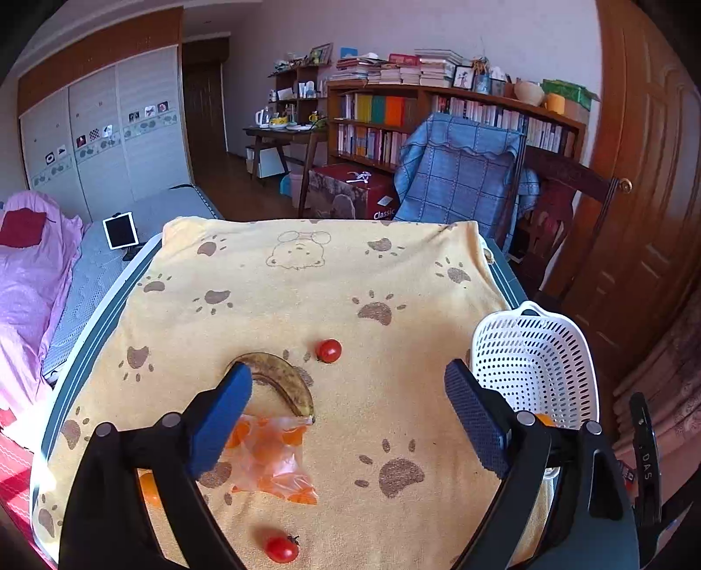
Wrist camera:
depth excess of the surface at (184,135) over the surface at (383,327)	216cm
depth reading for the surface at (281,192)	265cm
camera depth of the surface at (397,185)	119cm
nearer the camera, the surface at (255,186) or the surface at (579,290)	the surface at (579,290)
the surface at (383,327) ↔ the surface at (255,186) distance	302cm
3D distance between the surface at (579,290) and the surface at (248,181)	342cm
camera-to-surface at (248,181) distance	299cm
